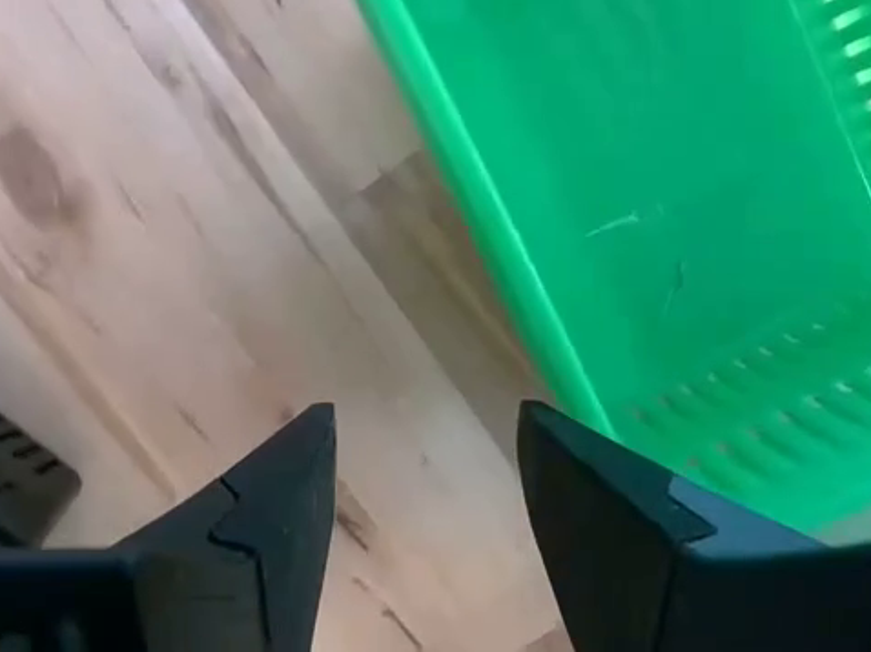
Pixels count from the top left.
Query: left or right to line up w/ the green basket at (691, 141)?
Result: Right.
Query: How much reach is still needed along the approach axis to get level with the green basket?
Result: ~7.6 cm.
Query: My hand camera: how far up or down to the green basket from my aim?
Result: Up 4.7 cm.
